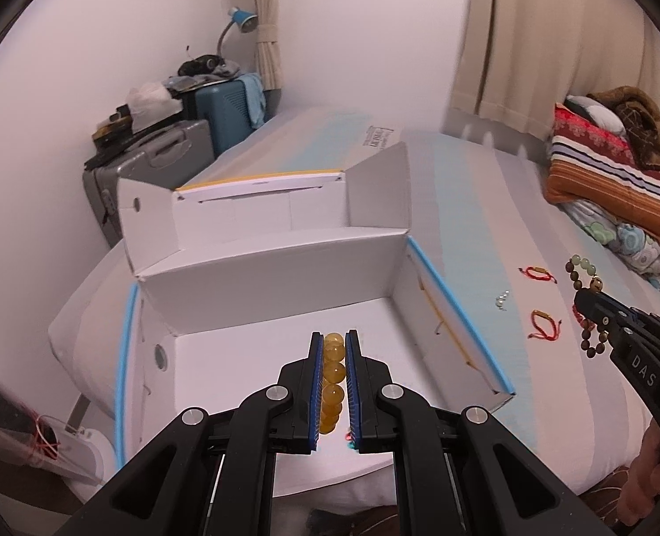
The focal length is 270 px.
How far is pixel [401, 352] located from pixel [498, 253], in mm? 359
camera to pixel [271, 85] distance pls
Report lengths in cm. 100.2
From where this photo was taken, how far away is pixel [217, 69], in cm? 79.9
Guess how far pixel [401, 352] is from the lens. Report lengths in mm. 331
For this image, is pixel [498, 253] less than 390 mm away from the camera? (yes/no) No.
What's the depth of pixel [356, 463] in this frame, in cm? 23.0
